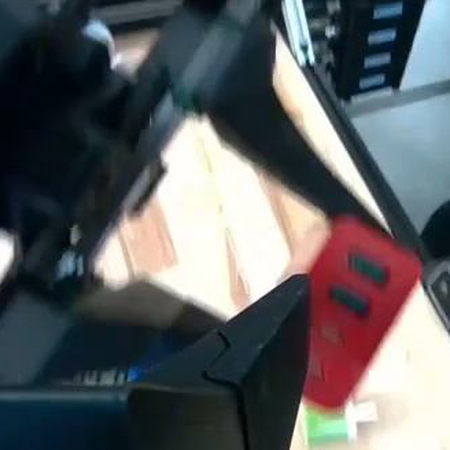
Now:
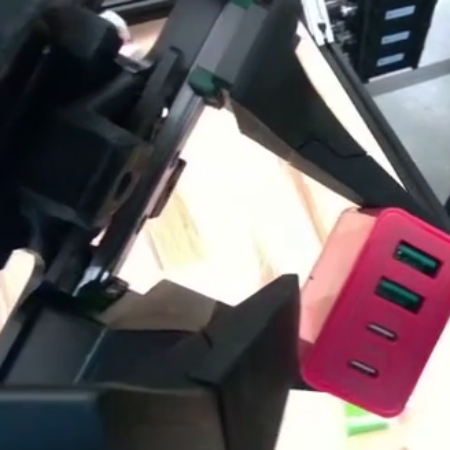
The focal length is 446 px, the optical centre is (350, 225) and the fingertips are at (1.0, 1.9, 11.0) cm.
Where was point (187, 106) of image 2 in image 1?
[169, 117]
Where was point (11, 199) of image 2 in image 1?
out of view
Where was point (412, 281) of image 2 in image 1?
[363, 287]
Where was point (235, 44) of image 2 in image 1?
[215, 64]
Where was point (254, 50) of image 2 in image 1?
[232, 71]
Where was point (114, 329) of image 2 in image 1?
[84, 321]
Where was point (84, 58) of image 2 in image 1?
[73, 68]
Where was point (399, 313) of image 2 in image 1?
[351, 319]
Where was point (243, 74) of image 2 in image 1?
[221, 92]
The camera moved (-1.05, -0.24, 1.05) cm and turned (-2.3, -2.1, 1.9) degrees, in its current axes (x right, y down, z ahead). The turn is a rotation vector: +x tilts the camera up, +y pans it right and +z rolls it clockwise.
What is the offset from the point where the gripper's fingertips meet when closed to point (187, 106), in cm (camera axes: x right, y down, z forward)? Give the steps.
Match in image 1: (169, 117)
Lens distortion: small
Without the rotation = (169, 117) rotated by (2.3, 2.1, -1.9) degrees = (182, 105)
Parallax in x = 182 - 187 = -5 px, too small to triangulate
Depth by eye ~ 11.9 cm
Right of the camera = (x - centre x) * depth / focal length = (187 - 350) * 11.9 / 446 = -4.3 cm
Down from the camera = (y - centre y) * depth / focal length = (106 - 225) * 11.9 / 446 = -3.2 cm
Offset = (right, down, depth) - fingertips = (-4.3, -3.2, 11.9) - (1.0, 1.9, 11.0) = (-5.3, -5.1, 0.9) cm
If I closed now, would that point be between the fingertips? no
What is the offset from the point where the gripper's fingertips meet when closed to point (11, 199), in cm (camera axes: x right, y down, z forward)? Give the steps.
Match in image 1: out of view, so can't triangulate
Depth by eye ~ 9.4 cm
Right of the camera = (x - centre x) * depth / focal length = (11 - 350) * 9.4 / 446 = -7.1 cm
Down from the camera = (y - centre y) * depth / focal length = (199 - 225) * 9.4 / 446 = -0.5 cm
Offset = (right, down, depth) - fingertips = (-7.1, -0.5, 9.4) - (1.0, 1.9, 11.0) = (-8.1, -2.4, -1.6) cm
If I closed now, would that point be between the fingertips? no
